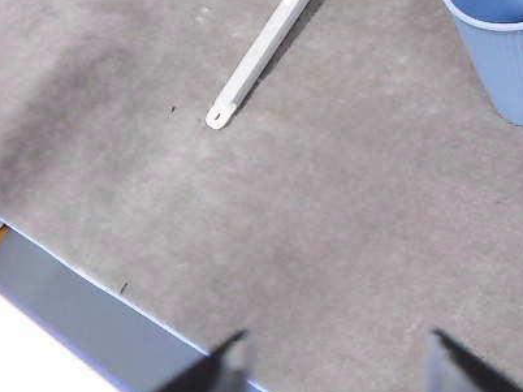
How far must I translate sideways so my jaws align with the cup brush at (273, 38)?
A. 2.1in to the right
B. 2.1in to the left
B
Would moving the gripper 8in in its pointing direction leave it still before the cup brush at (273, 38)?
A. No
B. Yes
B
